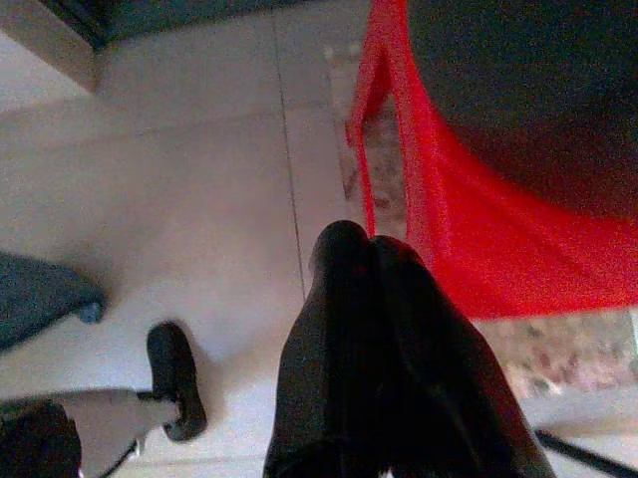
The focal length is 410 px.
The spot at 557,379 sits 57.1 cm from the camera.
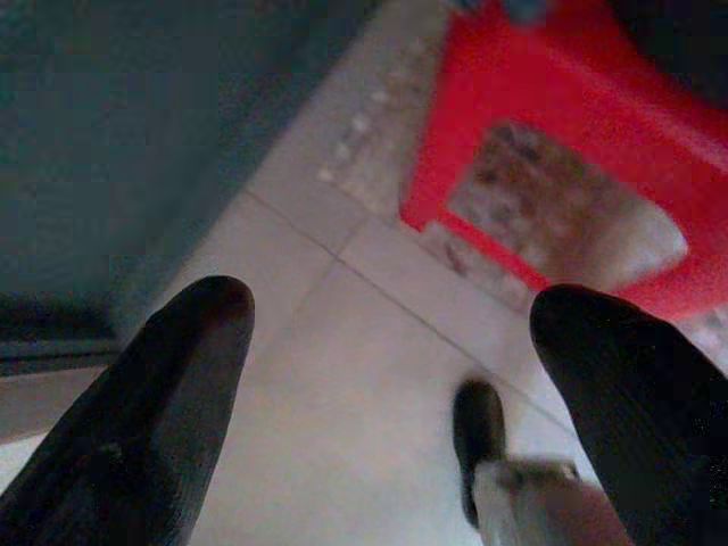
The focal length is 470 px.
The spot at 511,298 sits 63.6 cm from the camera.
